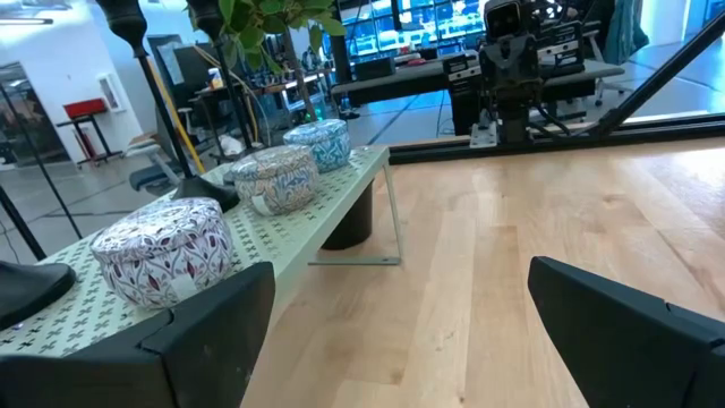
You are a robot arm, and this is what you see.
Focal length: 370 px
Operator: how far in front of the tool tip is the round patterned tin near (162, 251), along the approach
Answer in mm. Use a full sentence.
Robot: In the pointing direction, the distance still to close between the jaws and the round patterned tin near (162, 251) is 50 millimeters.
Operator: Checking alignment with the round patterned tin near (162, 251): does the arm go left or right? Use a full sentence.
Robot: To line up with the round patterned tin near (162, 251), the gripper must shift left.
